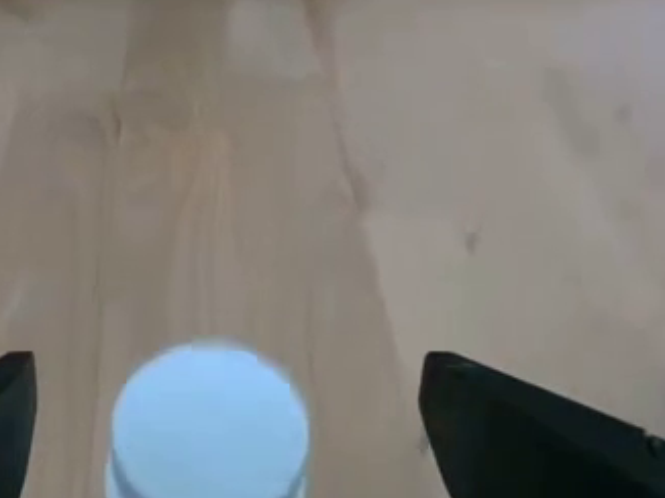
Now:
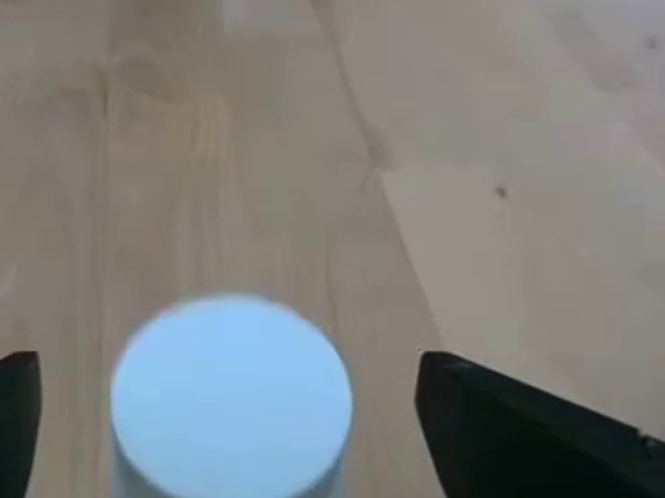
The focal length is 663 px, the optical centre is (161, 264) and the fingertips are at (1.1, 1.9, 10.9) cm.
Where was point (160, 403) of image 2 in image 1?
[155, 428]
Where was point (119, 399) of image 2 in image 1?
[120, 420]
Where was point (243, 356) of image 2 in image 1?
[222, 394]
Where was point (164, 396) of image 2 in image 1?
[158, 422]
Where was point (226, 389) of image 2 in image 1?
[207, 422]
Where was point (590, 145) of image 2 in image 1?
[556, 204]
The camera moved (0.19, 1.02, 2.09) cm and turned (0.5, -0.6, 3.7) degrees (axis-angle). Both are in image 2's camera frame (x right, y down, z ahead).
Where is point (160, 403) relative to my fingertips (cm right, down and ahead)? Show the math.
Match in image 1: (155, 428)
Lens distortion: small
Without the rotation = (155, 428) rotated by (-0.5, 0.6, -3.7) degrees = (173, 434)
Shift in y = 434 - 403 = 31 px
Pixels from centre = 434 - 264 = 170 px
Depth = (focal length * move down - pixels from centre * move ahead) / shift = (663 * 1.02 - 170 * 2.09) / 31 = (676.26 - 355.3) / 31 = 320.96 / 31 = 10.4 cm
Right of the camera = (x - centre x) * depth / focal length = (160 - 161) * 10.4 / 663 = 0.0 cm
Down from the camera = (y - centre y) * depth / focal length = (403 - 264) * 10.4 / 663 = 2.2 cm
Offset = (right, down, depth) - fingertips = (0.0, 2.2, 10.4) - (1.1, 1.9, 10.9) = (-1.1, 0.3, -0.5) cm
Between the fingers? yes
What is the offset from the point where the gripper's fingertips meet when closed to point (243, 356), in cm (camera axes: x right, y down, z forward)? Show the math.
Match in image 1: (222, 394)
Lens distortion: small
Without the rotation = (222, 394) rotated by (-0.5, 0.6, -3.7) degrees = (238, 396)
Shift in y = 396 - 356 = 40 px
Pixels from centre = 396 - 264 = 132 px
Depth = (focal length * move down - pixels from centre * move ahead) / shift = (663 * 1.02 - 132 * 2.09) / 40 = (676.26 - 275.88) / 40 = 400.38 / 40 = 10.0 cm
Right of the camera = (x - centre x) * depth / focal length = (243 - 161) * 10.0 / 663 = 1.2 cm
Down from the camera = (y - centre y) * depth / focal length = (356 - 264) * 10.0 / 663 = 1.4 cm
Offset = (right, down, depth) - fingertips = (1.2, 1.4, 10.0) - (1.1, 1.9, 10.9) = (0.1, -0.5, -0.9) cm
Between the fingers? yes
